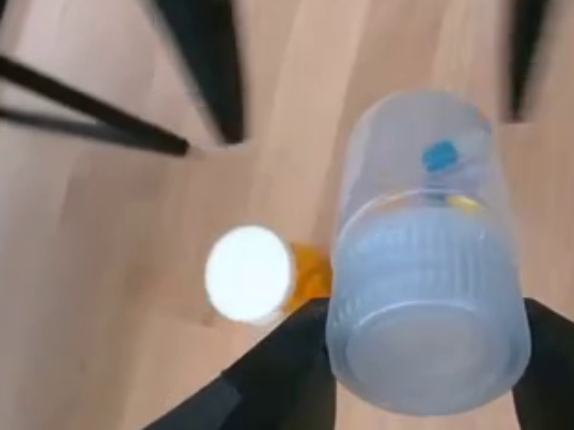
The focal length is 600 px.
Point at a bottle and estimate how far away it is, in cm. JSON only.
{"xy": [269, 272], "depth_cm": 27.0}
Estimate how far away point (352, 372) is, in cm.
8.6
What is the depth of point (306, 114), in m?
0.352
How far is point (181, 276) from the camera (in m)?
0.362
